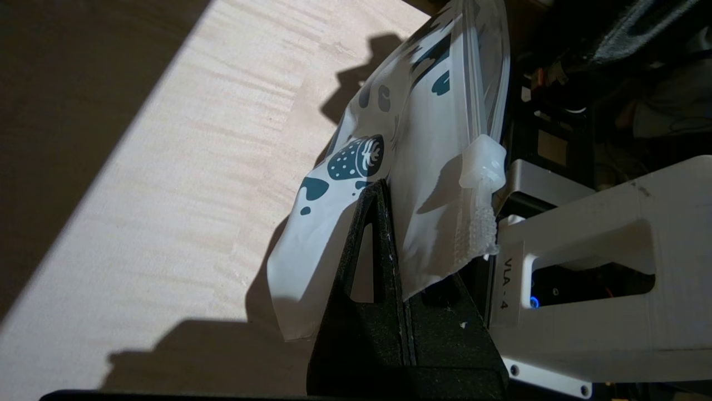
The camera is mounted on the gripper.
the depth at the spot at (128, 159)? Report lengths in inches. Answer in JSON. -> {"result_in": 7.9}
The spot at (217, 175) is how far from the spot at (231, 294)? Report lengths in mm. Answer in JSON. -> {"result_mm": 71}
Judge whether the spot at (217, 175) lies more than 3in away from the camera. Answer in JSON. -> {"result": true}
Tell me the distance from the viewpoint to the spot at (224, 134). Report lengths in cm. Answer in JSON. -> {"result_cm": 22.6}
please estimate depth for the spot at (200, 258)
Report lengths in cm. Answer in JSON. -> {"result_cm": 19.8}
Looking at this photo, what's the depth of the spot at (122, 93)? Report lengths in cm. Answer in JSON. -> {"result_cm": 21.1}
